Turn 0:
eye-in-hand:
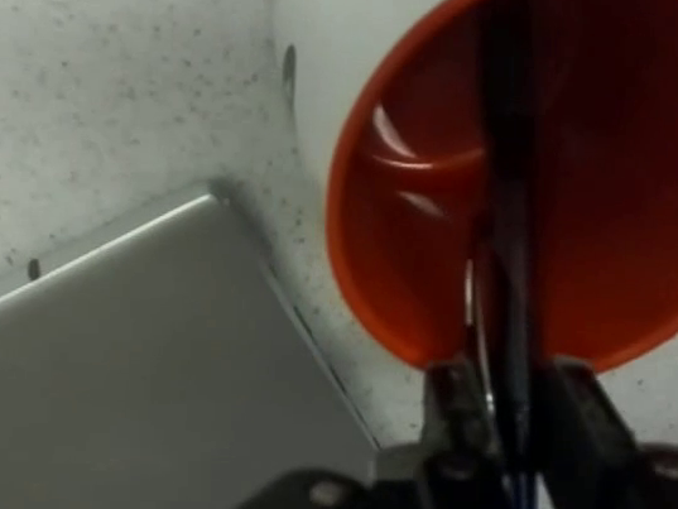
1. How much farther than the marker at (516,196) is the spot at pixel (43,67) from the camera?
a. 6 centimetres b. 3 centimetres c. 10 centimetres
a.
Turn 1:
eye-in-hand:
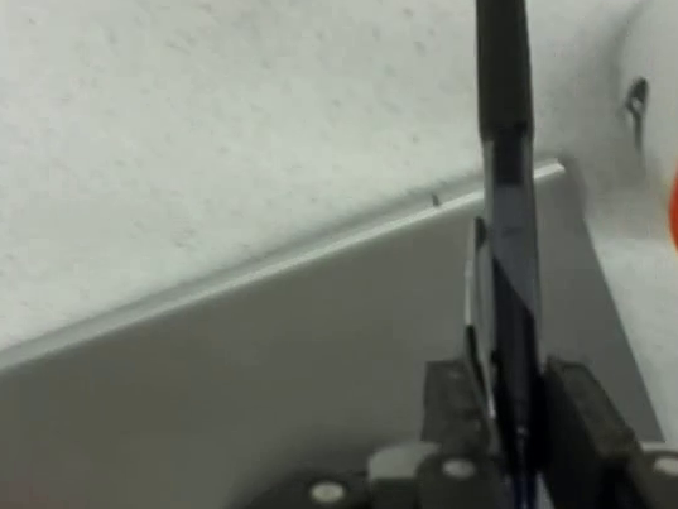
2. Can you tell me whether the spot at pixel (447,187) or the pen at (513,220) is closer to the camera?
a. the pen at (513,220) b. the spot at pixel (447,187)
a.
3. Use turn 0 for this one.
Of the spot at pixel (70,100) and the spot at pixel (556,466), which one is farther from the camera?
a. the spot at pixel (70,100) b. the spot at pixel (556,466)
a.
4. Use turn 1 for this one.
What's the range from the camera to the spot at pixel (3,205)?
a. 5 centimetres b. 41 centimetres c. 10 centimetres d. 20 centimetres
b.
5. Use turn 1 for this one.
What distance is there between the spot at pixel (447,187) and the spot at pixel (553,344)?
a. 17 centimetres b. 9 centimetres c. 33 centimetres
b.
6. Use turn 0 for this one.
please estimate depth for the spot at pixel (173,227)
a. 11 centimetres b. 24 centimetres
b.
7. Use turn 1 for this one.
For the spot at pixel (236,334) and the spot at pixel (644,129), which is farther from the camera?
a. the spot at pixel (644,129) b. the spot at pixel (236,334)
b.
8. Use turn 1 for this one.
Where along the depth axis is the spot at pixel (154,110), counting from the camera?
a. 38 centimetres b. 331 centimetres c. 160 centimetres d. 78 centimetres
a.
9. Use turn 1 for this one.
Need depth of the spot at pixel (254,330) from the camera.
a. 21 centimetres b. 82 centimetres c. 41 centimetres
c.
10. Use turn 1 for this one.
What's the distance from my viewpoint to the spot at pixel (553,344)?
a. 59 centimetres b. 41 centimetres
b.
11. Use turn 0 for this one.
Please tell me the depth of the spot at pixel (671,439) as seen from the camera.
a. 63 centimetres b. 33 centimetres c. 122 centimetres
b.
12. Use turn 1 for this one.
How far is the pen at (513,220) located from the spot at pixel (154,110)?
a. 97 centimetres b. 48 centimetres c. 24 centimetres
c.
